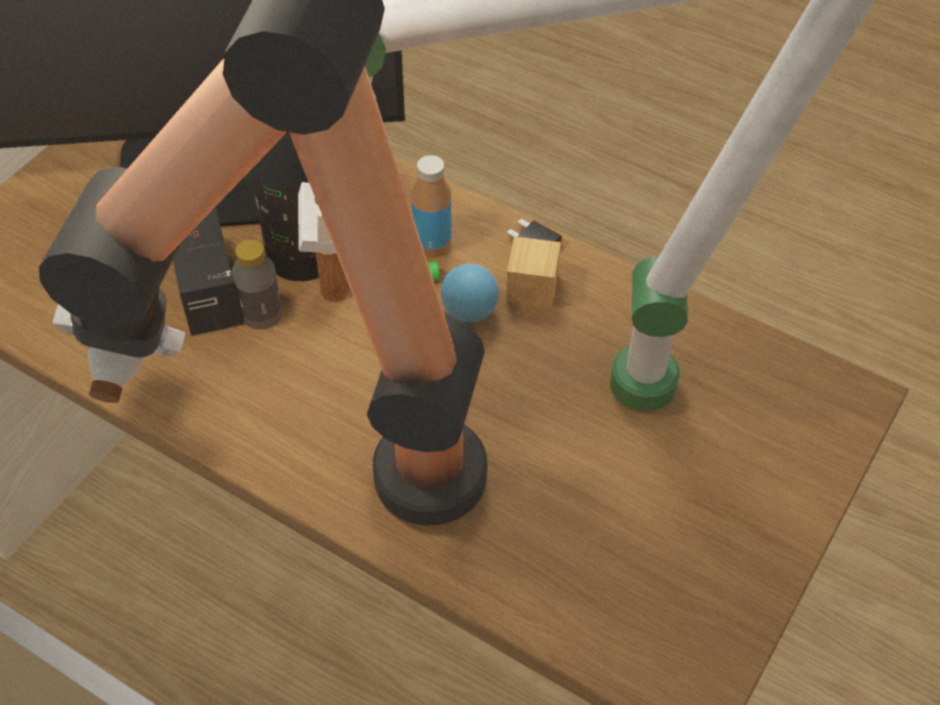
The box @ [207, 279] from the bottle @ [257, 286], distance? A string stretched from the box @ [207, 279] to the bottle @ [257, 286] would measure 0.06 m.
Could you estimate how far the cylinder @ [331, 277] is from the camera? In this image, the depth of the cylinder @ [331, 277] is roughly 1.47 m.
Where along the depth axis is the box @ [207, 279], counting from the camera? The box @ [207, 279] has a depth from the camera of 1.42 m.
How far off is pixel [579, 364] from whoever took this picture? The estimated depth of pixel [579, 364] from the camera is 1.45 m.
